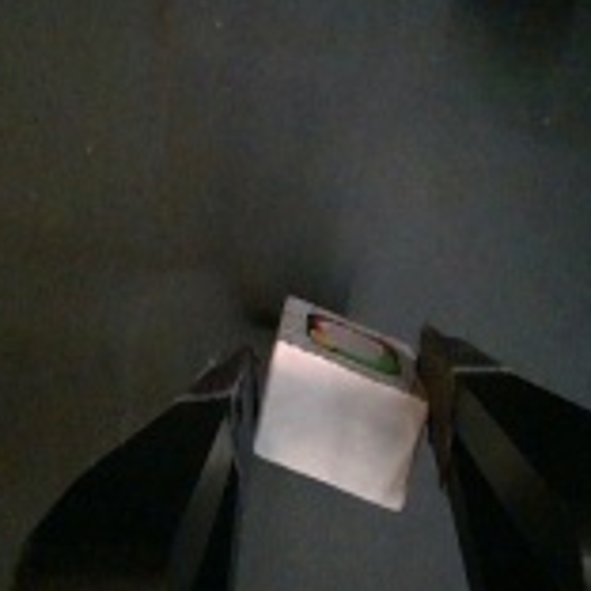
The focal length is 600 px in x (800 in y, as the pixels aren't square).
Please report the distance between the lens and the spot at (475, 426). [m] About 0.105 m.
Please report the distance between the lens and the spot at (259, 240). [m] About 0.187 m.
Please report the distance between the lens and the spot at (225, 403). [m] About 0.110 m.
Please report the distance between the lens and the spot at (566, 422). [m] About 0.094 m.
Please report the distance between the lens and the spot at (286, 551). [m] About 0.200 m.
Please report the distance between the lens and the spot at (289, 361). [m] About 0.125 m.
